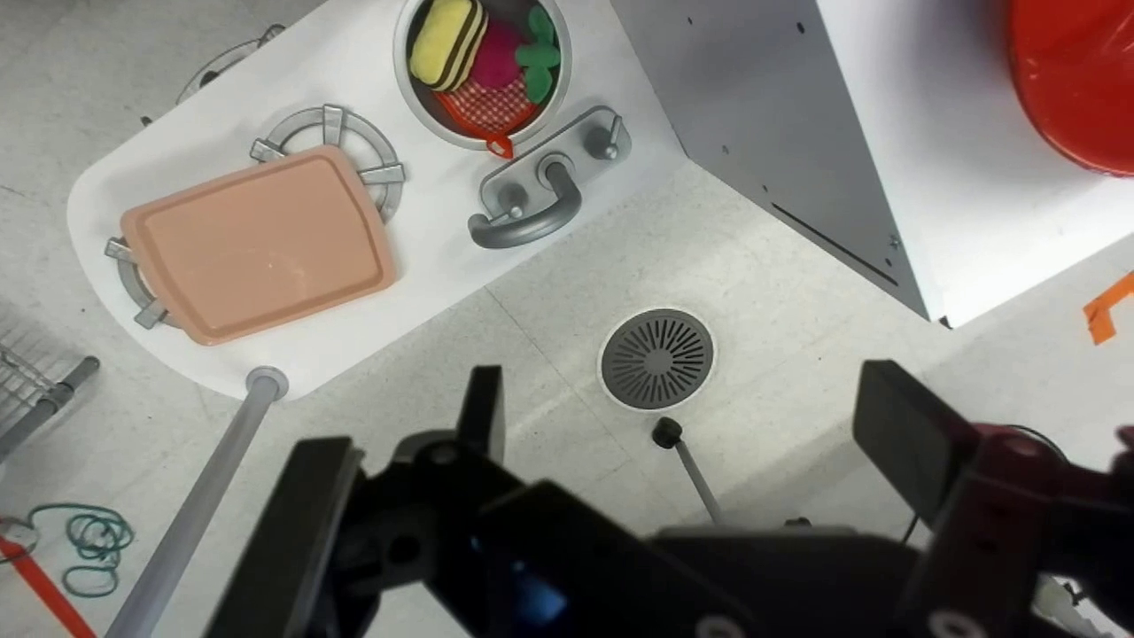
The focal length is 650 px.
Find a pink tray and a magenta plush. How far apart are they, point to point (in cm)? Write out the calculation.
Pink tray: at (258, 244), depth ≈ 62.0 cm
Magenta plush: at (496, 57), depth ≈ 61.8 cm
Offset in the image plane ≈ 28.8 cm
Depth offset = 62.0 − 61.8 = 0.2 cm
Total distance = √(offset in the image plane² + depth offset²) = √(28.8² + 0.2²) = 28.8 cm
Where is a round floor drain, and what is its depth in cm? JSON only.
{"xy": [658, 359], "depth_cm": 123.8}
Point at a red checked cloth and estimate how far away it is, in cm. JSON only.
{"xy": [492, 106], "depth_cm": 63.3}
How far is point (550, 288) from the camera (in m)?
1.173
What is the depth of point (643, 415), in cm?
130.3
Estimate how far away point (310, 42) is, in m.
0.580
